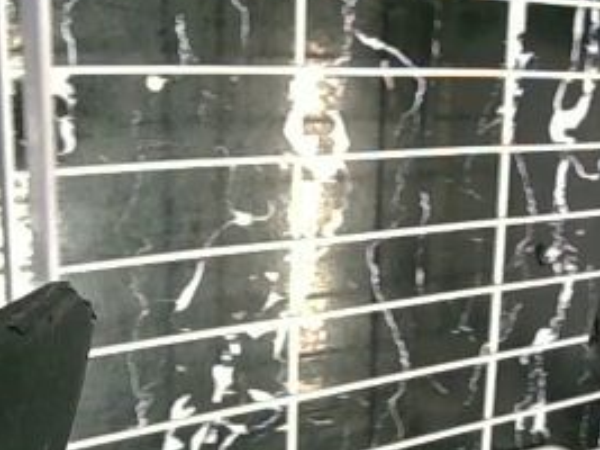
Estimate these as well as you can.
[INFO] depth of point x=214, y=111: 11.8 in
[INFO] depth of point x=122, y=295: 11.8 in
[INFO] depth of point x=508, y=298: 15.2 in
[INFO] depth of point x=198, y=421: 12.7 in
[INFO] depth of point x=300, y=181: 12.7 in
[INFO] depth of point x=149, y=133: 11.4 in
